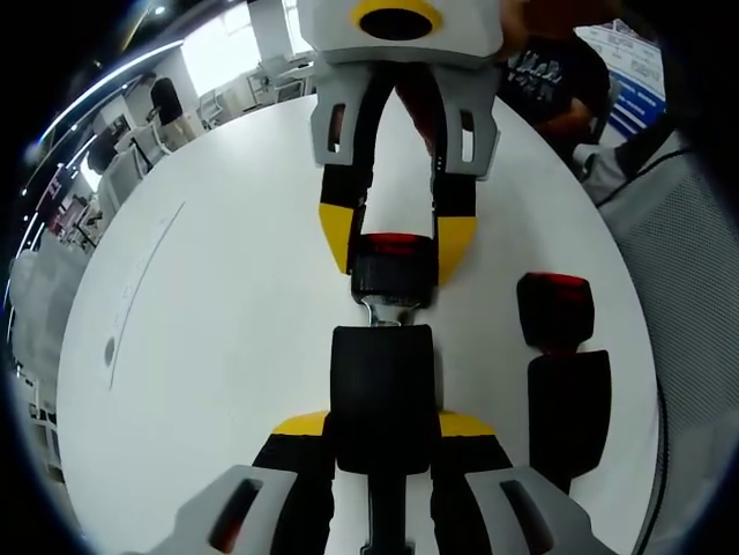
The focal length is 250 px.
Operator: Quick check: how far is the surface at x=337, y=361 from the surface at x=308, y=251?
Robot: 0.106 m
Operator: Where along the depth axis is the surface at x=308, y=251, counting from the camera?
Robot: 0.187 m
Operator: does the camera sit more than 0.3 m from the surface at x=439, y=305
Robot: no
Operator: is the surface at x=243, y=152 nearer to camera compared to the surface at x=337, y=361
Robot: no
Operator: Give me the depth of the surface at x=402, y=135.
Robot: 0.270 m
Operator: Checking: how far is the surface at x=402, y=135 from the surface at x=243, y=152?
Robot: 0.260 m
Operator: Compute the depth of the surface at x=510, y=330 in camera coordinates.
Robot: 0.145 m
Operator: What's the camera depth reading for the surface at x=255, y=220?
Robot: 0.213 m
